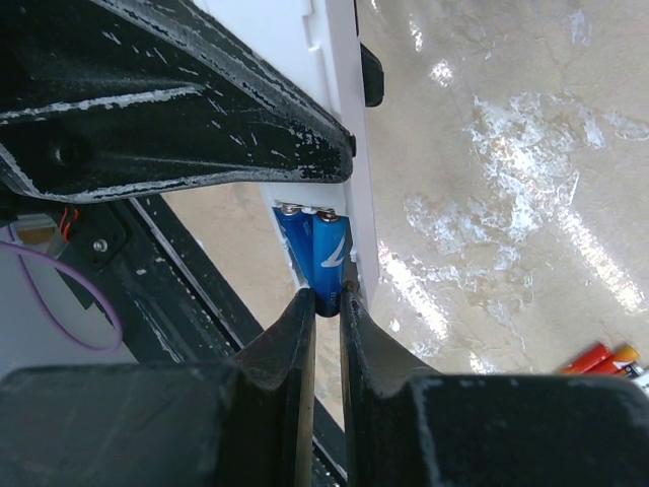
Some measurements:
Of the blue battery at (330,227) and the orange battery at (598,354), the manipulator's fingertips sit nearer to the blue battery.
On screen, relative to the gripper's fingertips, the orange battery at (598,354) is lower.
